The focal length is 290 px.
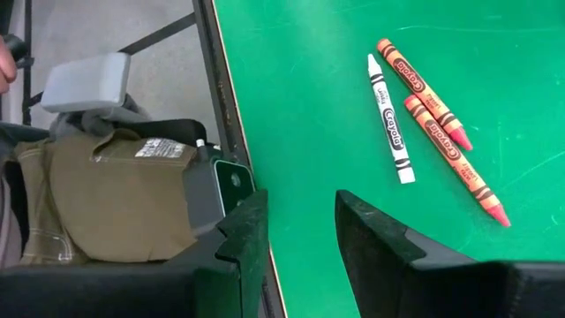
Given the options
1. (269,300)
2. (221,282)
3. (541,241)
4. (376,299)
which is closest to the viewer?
(221,282)

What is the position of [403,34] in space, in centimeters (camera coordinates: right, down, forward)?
(8.6, -8.6, 19.8)

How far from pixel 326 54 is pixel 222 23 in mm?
105

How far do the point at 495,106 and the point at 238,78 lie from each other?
18.1cm

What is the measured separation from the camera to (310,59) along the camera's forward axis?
0.218 m

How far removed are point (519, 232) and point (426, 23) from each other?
0.142 meters

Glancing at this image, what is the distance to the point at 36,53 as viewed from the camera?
1.556 meters

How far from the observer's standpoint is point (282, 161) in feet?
0.685

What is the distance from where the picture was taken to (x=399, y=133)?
18.3cm

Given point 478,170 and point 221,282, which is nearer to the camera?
point 221,282

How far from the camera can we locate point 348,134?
0.197 metres

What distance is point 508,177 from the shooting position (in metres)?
0.161

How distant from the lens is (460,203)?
16.7cm

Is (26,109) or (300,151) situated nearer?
(300,151)

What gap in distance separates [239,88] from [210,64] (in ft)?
0.123

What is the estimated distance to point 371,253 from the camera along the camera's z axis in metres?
0.075

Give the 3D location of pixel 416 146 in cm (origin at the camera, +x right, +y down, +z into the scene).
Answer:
(8.6, -0.7, 18.1)

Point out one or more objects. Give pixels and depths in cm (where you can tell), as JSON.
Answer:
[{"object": "tan bag", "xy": [115, 194]}, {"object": "white crayon", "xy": [389, 119], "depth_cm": 18.7}]
